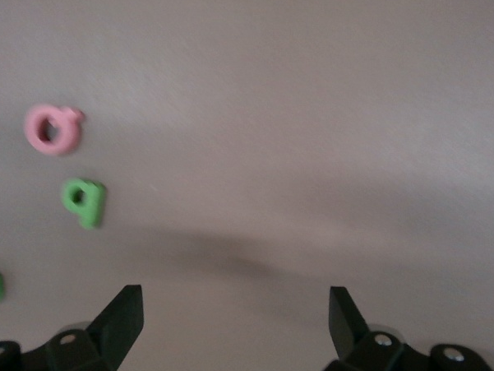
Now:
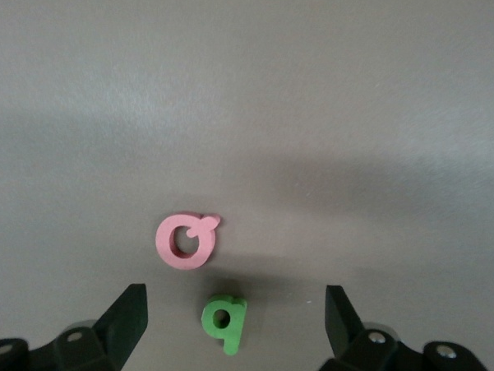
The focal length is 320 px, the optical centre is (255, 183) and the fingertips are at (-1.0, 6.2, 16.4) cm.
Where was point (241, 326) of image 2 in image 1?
[96, 205]
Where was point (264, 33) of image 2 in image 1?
out of view
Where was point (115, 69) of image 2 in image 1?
out of view
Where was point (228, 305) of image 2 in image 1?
[84, 185]
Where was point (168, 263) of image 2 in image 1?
[32, 145]
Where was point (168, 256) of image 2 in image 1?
[32, 138]
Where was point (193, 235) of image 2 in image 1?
[57, 126]
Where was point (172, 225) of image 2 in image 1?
[37, 113]
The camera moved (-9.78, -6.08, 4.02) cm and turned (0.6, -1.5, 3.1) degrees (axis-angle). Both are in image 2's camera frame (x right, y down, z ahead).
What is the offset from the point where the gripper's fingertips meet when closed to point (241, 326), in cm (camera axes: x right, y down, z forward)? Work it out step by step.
In image 1: (96, 205)
Lens distortion: small
Without the rotation = (96, 205) rotated by (-0.6, 1.5, -3.1) degrees = (108, 216)
Shift in x = 108 − 241 = -133 px
Pixels from centre = 108 − 255 = -147 px
Depth = (focal length × move right − pixels from centre × move ahead) / shift = (320 × (-9.78) − (-147) × 4.02) / (-133) = (-3129.6 − (-590.94)) / (-133) = -2538.66 / (-133) = 19.1 cm
Right of the camera = (x − centre x) × depth / focal length = (241 − 255) × 19.1 / 320 = -0.8 cm
Down from the camera = (y − centre y) × depth / focal length = (326 − 183) × 19.1 / 320 = 8.5 cm
From the fingertips = (right, down, depth) − fingertips = (-0.8, 8.5, 19.1) − (-1.0, 6.2, 16.4) = (0.2, 2.3, 2.7) cm
Between the fingers? no
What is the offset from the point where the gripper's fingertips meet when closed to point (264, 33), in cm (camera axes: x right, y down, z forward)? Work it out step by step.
In image 1: out of view, so can't triangulate
Depth ≈ 17.2 cm
Right of the camera = (x − centre x) × depth / focal length = (264 − 255) × 17.2 / 320 = 0.5 cm
Down from the camera = (y − centre y) × depth / focal length = (33 − 183) × 17.2 / 320 = -8.1 cm
From the fingertips = (right, down, depth) − fingertips = (0.5, -8.1, 17.2) − (-1.0, 6.2, 16.4) = (1.5, -14.3, 0.8) cm
Between the fingers? no
